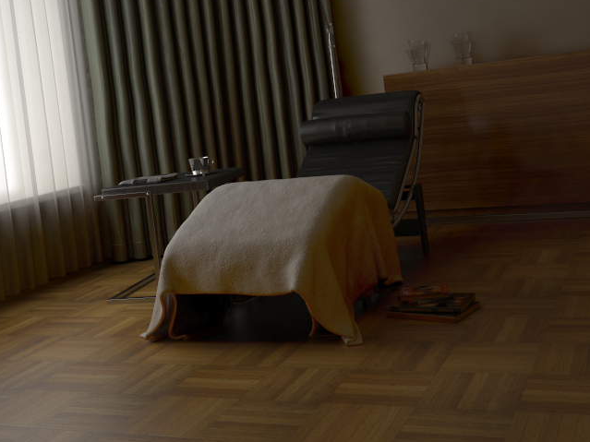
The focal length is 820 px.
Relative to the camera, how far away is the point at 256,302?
11.5ft

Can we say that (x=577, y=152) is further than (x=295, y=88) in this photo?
No

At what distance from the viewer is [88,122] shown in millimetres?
4594

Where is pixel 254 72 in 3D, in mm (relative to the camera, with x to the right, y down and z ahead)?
(-250, -908, 4938)

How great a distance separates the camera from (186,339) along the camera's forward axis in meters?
3.07

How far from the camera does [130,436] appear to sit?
2.26 meters

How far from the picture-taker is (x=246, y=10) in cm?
487

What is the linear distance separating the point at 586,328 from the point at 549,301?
34 cm

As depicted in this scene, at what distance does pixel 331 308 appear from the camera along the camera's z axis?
9.24ft

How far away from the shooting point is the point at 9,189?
4.08m

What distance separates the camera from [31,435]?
7.76 feet

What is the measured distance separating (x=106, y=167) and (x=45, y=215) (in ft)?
1.60

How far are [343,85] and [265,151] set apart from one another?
2.40 feet

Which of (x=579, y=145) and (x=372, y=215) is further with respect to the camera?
(x=579, y=145)

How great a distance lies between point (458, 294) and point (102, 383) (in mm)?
1292

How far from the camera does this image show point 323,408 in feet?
7.51

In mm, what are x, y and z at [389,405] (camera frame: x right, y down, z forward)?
(250, 484, 2251)

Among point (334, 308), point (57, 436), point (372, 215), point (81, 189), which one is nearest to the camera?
point (57, 436)

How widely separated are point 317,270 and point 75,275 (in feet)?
7.15

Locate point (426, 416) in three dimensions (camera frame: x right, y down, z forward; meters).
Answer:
(0.33, 0.49, 2.15)

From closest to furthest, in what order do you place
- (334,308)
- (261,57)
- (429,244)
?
(334,308)
(429,244)
(261,57)

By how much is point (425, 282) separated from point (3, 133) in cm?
218

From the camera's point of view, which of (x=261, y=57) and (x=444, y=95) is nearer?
(x=444, y=95)
